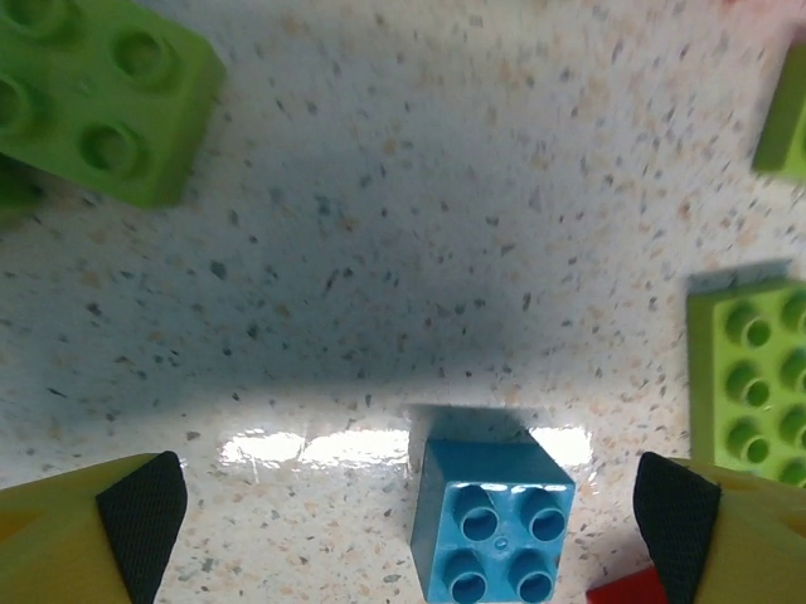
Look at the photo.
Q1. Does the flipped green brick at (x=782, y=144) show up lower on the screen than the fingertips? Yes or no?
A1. No

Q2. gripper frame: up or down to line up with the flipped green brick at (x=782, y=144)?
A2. up

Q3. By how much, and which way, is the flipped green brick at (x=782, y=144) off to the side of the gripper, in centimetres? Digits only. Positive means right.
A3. +9.0

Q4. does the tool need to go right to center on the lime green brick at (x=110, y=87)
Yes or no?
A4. No

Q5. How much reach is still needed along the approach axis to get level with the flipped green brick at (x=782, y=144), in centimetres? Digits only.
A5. 5.6

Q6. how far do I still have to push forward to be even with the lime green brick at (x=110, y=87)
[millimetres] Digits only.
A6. 20

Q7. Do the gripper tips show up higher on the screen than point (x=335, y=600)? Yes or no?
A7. Yes

